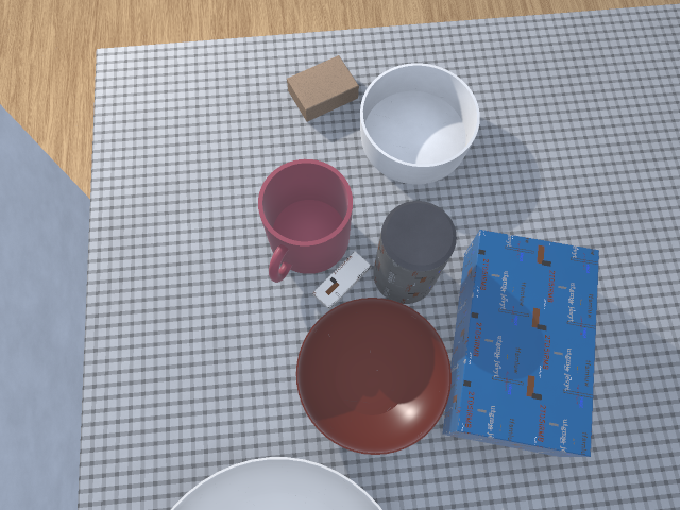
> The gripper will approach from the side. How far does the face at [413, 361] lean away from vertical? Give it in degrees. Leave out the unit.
59
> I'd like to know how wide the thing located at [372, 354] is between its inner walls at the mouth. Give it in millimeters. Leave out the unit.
142
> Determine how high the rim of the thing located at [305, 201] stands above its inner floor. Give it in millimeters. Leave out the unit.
83
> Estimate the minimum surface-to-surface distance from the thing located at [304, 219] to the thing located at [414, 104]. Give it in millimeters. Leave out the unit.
63
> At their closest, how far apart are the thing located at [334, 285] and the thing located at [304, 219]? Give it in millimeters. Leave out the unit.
6
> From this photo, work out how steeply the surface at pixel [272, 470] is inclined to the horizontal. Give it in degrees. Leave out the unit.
37
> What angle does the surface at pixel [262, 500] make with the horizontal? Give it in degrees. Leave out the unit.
0
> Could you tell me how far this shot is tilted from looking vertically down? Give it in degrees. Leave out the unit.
19
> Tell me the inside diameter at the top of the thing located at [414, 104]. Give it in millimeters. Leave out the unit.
124
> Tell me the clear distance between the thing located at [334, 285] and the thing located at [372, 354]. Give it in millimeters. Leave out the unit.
22
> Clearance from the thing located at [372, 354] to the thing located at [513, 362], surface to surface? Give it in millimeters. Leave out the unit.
5
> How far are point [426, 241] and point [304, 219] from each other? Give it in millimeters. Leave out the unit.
175
